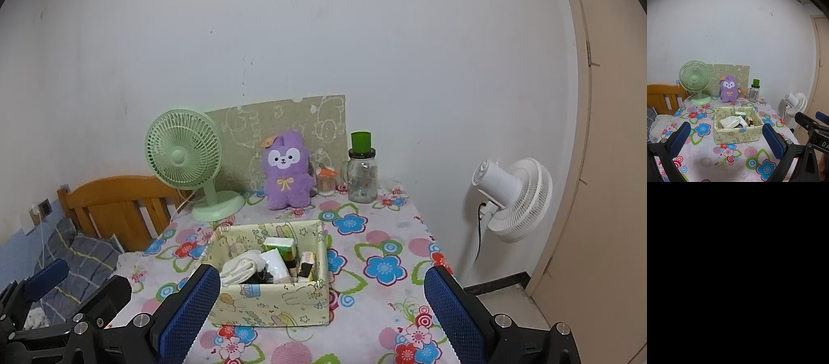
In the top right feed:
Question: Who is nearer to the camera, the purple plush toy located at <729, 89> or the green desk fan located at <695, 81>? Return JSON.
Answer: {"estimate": "green desk fan"}

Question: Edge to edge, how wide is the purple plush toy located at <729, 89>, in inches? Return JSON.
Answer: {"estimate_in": 5.0}

